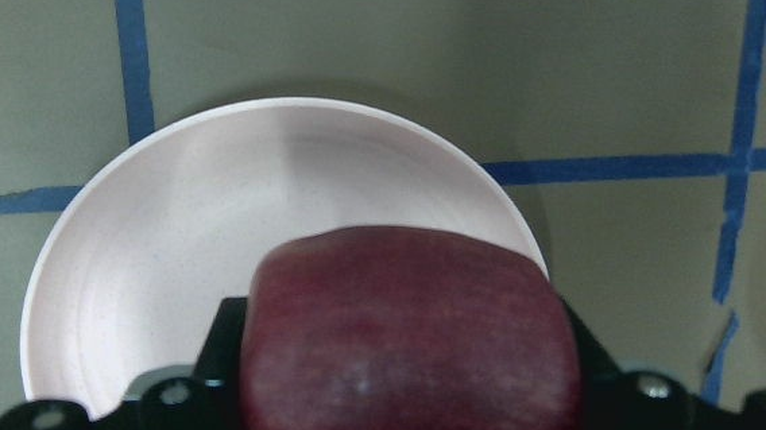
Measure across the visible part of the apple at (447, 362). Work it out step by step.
True span ≈ 6.3 cm
Opposite edges: (240, 362), (576, 362)
Span in the image = 576 - 240 = 336 px
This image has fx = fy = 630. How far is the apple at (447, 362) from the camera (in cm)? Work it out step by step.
Depth = focal length × true span / span in the image = 630 × 6.3 / 336 = 11.8 cm
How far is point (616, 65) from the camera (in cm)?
24.7
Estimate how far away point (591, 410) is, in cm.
11.1
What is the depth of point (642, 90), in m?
0.25
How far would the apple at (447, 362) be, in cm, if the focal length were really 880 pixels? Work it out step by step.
Depth = focal length × true span / span in the image = 880 × 6.3 / 336 = 16.5 cm
